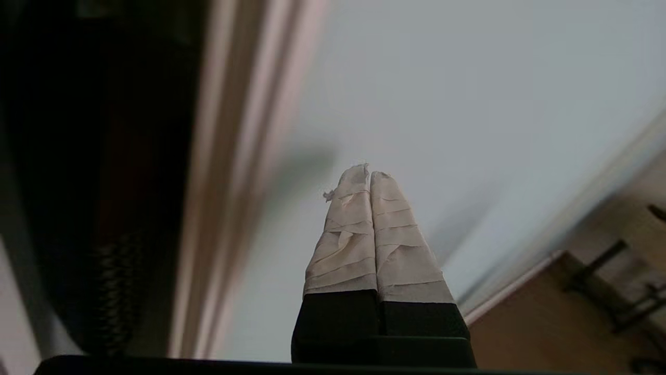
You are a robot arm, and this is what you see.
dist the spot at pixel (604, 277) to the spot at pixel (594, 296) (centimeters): 15
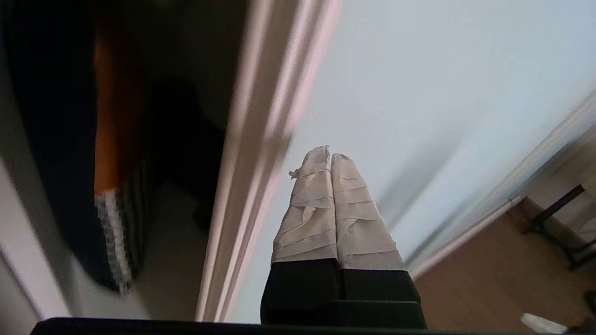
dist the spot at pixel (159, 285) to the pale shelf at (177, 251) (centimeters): 7
